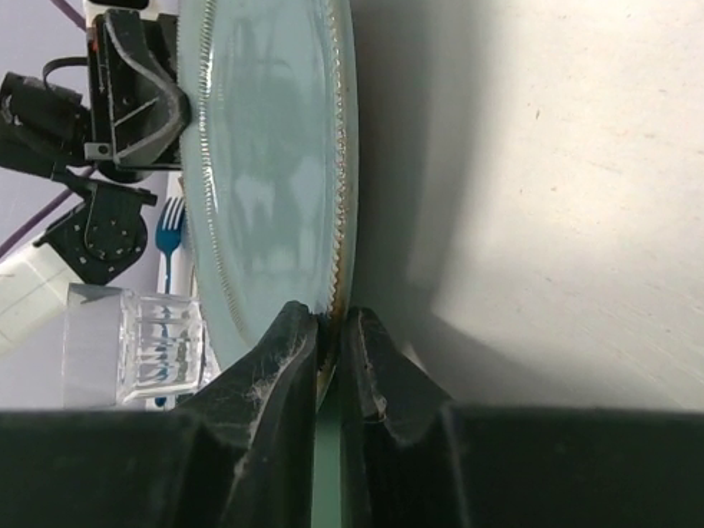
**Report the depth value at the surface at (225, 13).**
0.243 meters, roughly.

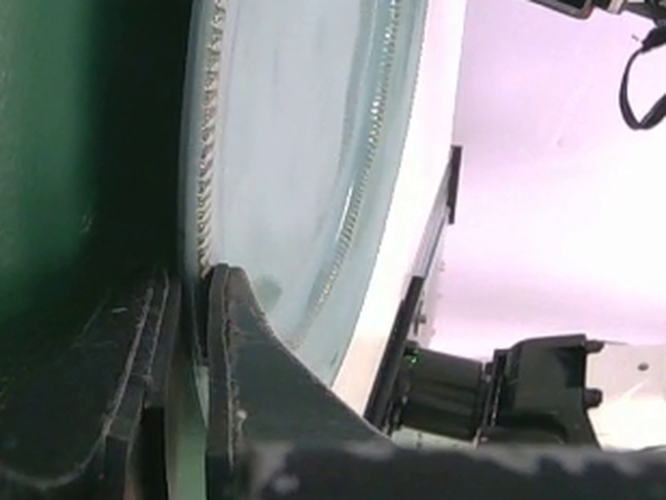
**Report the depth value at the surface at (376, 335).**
0.537 meters, roughly.

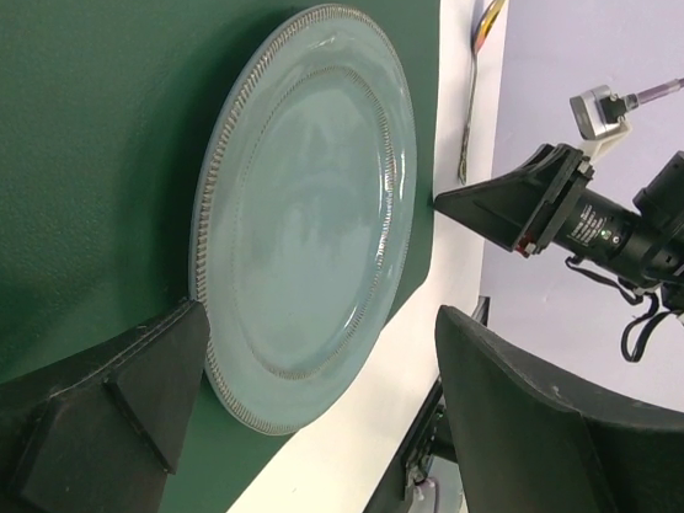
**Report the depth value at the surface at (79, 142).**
0.142 meters, roughly.

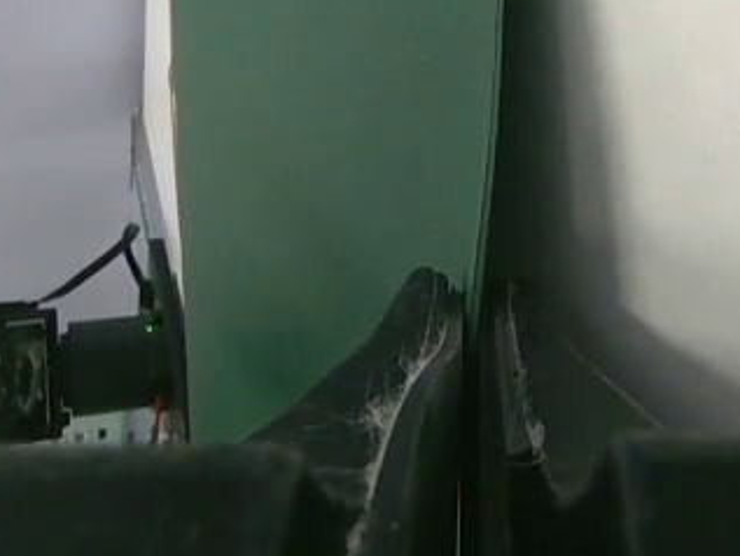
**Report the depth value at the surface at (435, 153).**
0.165 meters, roughly.

